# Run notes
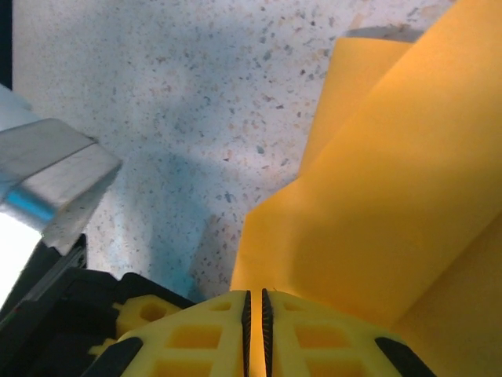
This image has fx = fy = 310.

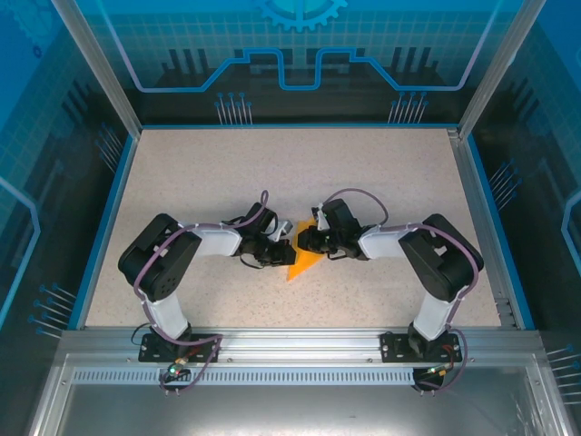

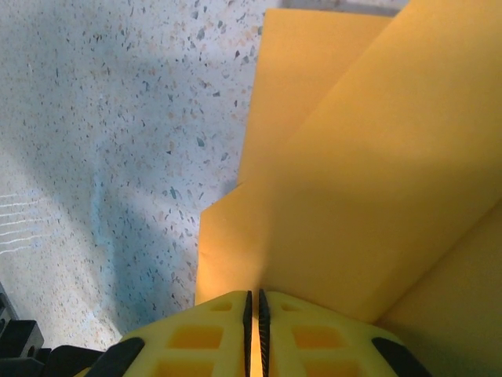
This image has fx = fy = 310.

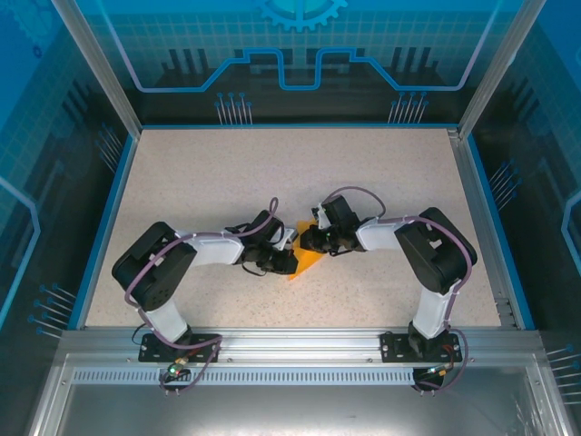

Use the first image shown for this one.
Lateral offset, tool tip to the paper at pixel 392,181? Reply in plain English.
Approximately 3.6 centimeters to the right.
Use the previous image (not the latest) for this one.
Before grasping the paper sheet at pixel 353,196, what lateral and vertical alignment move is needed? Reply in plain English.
Just 2.1 centimeters to the right and 4.1 centimeters up.
